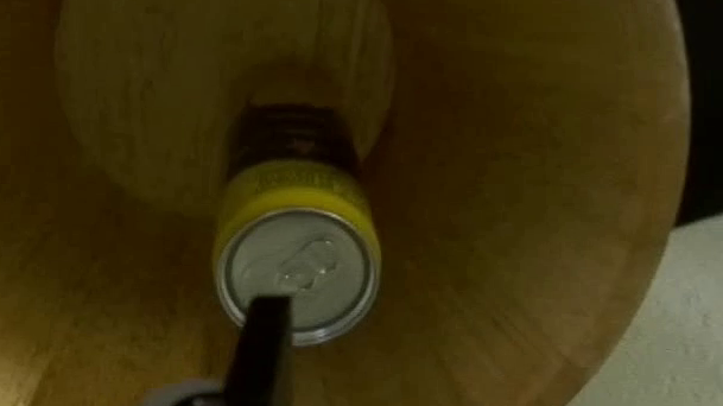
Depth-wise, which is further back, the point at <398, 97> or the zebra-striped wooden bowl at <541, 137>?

The point at <398, 97>

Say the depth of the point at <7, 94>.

Approximately 369 mm

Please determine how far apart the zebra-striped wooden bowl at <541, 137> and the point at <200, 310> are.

Approximately 179 mm

